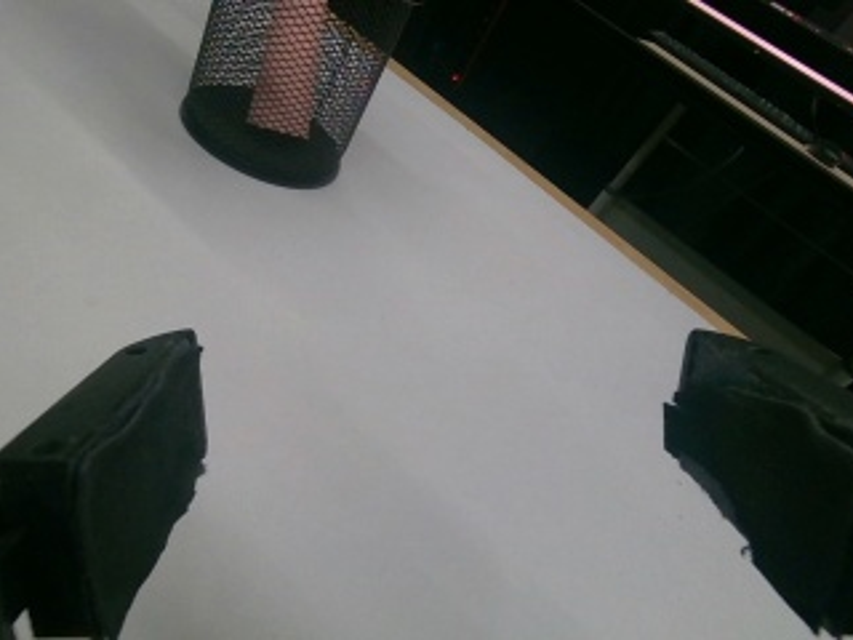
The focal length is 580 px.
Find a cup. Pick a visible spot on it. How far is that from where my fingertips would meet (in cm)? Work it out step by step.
Where the fingertips would meet: at (436, 353), depth ≈ 11.2 cm
Cup: at (281, 81), depth ≈ 24.5 cm
Ahead = object depth - fingertip depth = 24.5 - 11.2 = 13.3 cm
Right of the fingertips ≈ -5.5 cm
Down from the fingertips ≈ -10.8 cm
Total distance = √(ahead² + right² + down²) = √(13.3² + (-5.5)² + (-10.8)²) = 18.0 cm
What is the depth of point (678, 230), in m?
1.632
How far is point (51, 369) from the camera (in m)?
0.153
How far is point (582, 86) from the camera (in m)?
1.613
